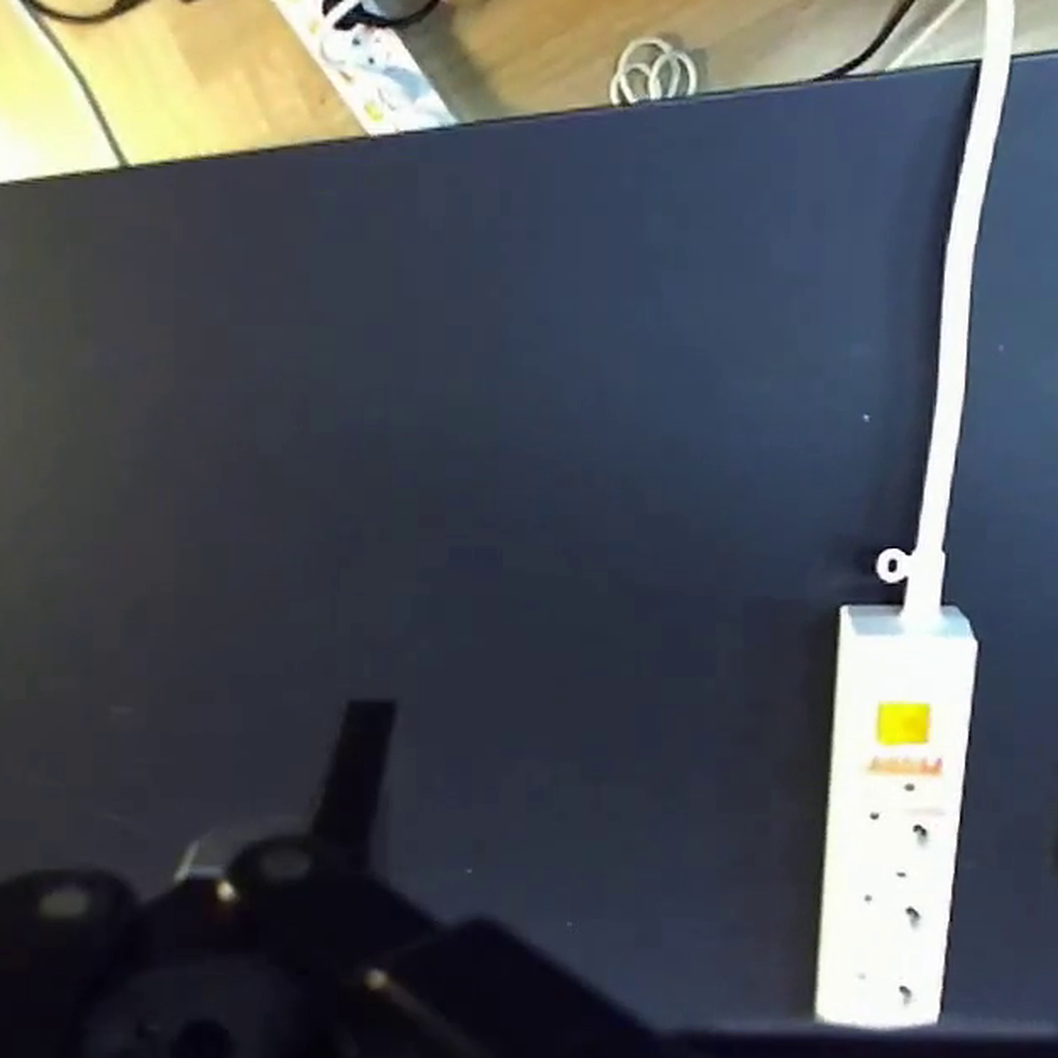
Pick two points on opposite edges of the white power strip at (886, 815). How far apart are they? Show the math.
Real size ≈ 5.3 cm
Opposite edges: (828, 811), (957, 821)
Apparent size = √((957 − 828)² + (821 − 811)²) = 129 px
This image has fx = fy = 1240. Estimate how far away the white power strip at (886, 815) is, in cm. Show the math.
Depth = focal length × real size / apparent size = 1240 × 5.3 / 129 = 50.9 cm
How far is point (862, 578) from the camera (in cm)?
52.7
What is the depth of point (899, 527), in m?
0.517
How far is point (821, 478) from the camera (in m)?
0.515
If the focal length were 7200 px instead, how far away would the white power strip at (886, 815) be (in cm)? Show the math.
Depth = focal length × real size / apparent size = 7200 × 5.3 / 129 = 295.8 cm
